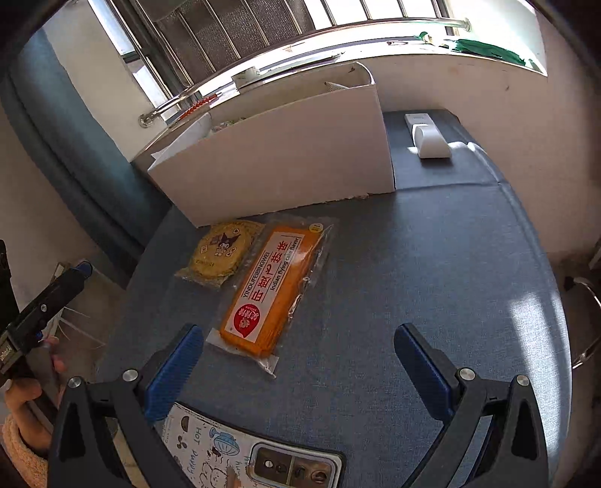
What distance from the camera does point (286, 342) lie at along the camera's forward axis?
175 mm

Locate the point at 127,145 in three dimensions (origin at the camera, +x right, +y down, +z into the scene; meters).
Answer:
(-0.598, -0.405, 0.581)

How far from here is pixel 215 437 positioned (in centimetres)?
13.3

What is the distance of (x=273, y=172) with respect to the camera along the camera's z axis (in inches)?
8.75

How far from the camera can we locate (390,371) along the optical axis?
5.30 inches

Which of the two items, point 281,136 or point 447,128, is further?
point 447,128

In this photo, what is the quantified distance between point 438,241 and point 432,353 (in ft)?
0.435

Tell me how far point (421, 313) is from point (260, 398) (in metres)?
0.137

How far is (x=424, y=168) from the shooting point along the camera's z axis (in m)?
0.233

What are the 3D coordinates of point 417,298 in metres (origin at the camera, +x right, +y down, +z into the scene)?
(0.092, 0.029, 0.157)

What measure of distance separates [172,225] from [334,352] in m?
0.360

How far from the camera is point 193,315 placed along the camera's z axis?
0.228 meters

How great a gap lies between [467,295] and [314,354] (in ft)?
0.416

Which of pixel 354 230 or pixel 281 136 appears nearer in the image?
pixel 281 136

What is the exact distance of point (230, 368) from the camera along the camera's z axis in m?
0.178

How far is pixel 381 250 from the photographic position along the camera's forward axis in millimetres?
193
